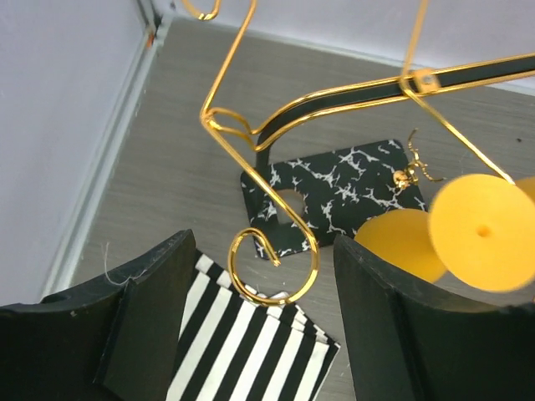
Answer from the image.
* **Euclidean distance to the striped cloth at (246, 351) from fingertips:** 34 cm
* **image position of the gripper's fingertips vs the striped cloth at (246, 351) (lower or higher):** higher
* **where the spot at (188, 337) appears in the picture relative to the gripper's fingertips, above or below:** below
